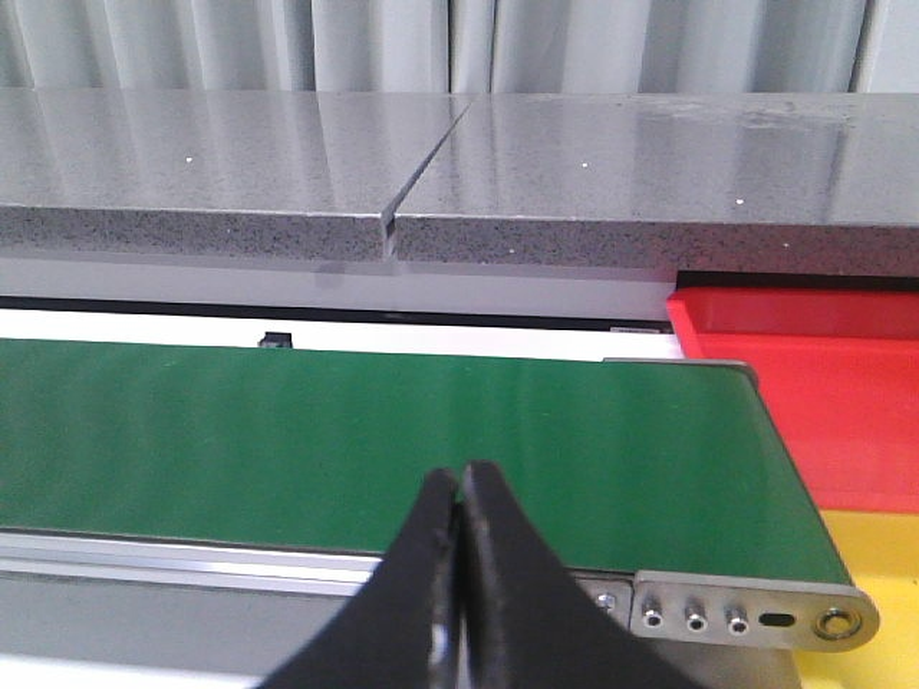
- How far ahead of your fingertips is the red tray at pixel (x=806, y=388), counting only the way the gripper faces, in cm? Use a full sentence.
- In the gripper's forward direction, the gap from the tips to the red tray at pixel (x=806, y=388) measures 34.2 cm.
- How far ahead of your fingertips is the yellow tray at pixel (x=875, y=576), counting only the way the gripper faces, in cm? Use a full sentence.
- In the gripper's forward direction, the gap from the tips to the yellow tray at pixel (x=875, y=576) measures 17.3 cm.
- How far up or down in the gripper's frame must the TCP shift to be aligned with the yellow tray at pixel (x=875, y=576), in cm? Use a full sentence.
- The gripper's vertical error to the yellow tray at pixel (x=875, y=576), expressed in its own frame, is 15.3 cm down.
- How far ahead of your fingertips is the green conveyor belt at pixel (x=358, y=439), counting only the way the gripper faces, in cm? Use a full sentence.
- In the gripper's forward direction, the gap from the tips to the green conveyor belt at pixel (x=358, y=439) measures 18.3 cm.
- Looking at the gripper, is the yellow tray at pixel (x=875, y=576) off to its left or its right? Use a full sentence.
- The side of the gripper that the yellow tray at pixel (x=875, y=576) is on is the right.
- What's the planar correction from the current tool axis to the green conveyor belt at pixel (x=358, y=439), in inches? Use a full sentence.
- To center the green conveyor belt at pixel (x=358, y=439) on the tool axis, the gripper moves 1.9 in left and 3.5 in down.
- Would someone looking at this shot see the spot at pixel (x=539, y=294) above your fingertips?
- Yes.
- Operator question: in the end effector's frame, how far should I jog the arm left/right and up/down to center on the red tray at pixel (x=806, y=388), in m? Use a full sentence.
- The in-plane displacement from the gripper axis to the red tray at pixel (x=806, y=388) amounts to 0.232 m right and 0.137 m down.
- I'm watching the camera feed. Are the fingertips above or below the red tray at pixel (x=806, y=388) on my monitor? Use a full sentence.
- The fingertips appear below the red tray at pixel (x=806, y=388) in the image.
